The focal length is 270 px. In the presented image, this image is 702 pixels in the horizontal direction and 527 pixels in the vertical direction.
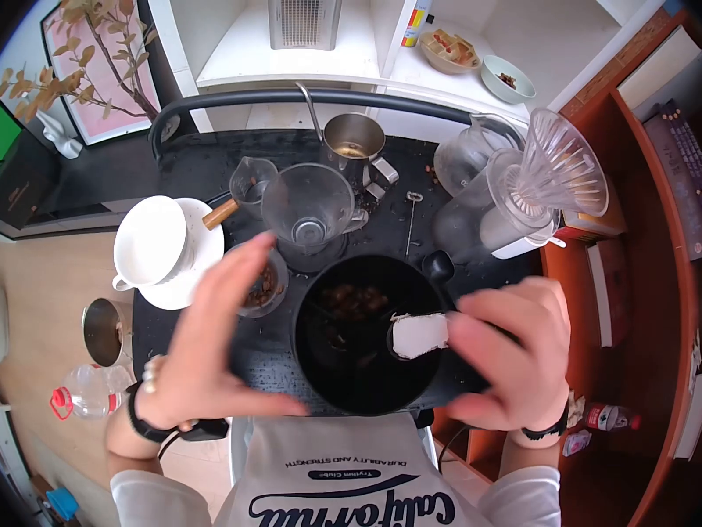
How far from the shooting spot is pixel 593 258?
0.480 metres

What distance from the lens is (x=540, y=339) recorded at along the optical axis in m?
0.091

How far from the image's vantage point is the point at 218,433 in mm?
191

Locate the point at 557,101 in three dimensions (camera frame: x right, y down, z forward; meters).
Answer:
(0.405, -0.321, 0.342)

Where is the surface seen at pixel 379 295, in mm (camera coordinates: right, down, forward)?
(20, 23, 193)

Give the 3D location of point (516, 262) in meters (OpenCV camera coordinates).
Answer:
(0.280, -0.001, 0.396)

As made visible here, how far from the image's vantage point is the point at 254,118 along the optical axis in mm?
749

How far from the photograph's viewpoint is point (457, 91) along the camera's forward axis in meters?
0.418

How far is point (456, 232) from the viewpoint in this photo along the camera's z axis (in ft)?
1.148

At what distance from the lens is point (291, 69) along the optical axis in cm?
37.6

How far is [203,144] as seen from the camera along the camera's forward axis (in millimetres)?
347

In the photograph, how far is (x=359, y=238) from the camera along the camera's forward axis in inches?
13.38
